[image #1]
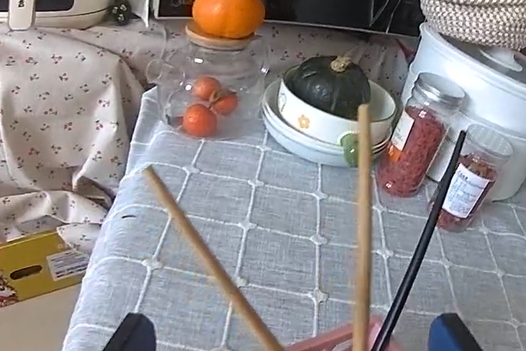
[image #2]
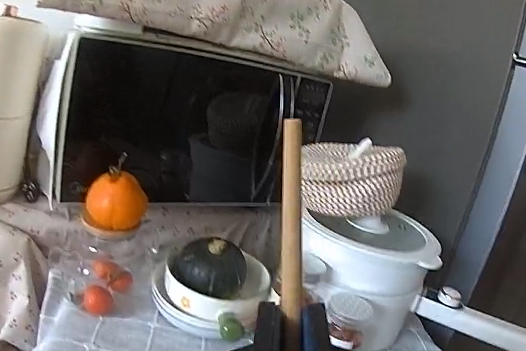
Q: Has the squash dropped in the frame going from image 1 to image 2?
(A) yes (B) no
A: A
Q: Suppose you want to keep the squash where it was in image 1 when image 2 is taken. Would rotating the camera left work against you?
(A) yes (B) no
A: B
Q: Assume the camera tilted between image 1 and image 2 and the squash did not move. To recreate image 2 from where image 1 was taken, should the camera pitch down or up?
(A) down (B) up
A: B
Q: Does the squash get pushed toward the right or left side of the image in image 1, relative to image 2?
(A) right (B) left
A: A
